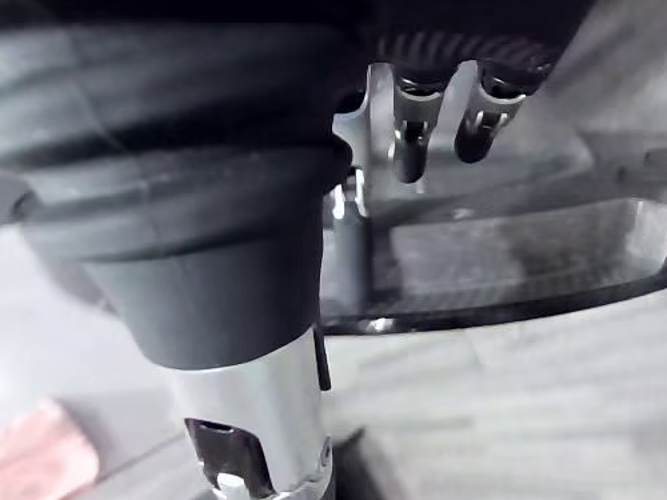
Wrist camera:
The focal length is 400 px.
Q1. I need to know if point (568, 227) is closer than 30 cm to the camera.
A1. yes

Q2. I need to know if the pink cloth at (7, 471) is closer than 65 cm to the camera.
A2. no

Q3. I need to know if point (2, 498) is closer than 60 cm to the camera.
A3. no

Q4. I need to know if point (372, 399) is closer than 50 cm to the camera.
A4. no

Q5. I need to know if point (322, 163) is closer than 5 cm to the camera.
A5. no

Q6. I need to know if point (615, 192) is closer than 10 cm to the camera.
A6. no

